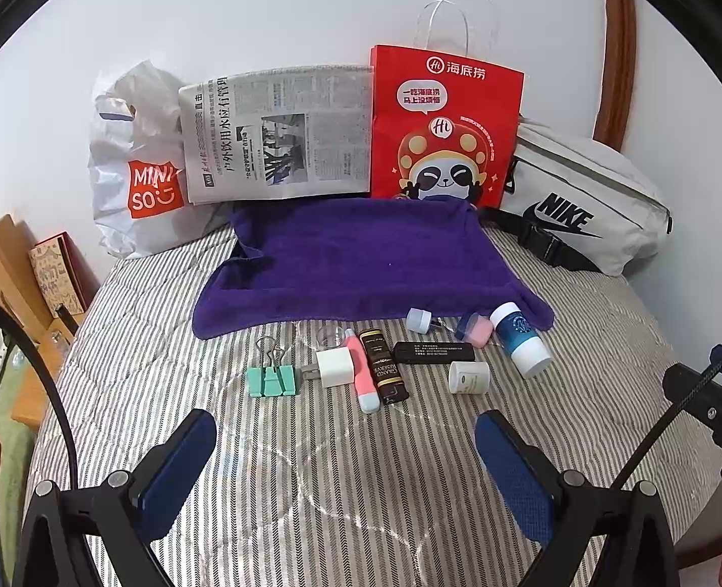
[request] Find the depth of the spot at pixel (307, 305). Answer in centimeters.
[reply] 30.7 cm or so.
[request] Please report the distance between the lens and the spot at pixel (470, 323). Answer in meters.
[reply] Maybe 0.298 m.
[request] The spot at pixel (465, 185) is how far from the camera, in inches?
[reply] Depth: 18.2 in.
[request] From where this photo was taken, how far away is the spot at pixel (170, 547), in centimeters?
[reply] It's 13.7 cm away.
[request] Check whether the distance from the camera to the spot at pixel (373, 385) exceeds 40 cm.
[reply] no
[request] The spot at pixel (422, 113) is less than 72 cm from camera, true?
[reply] yes
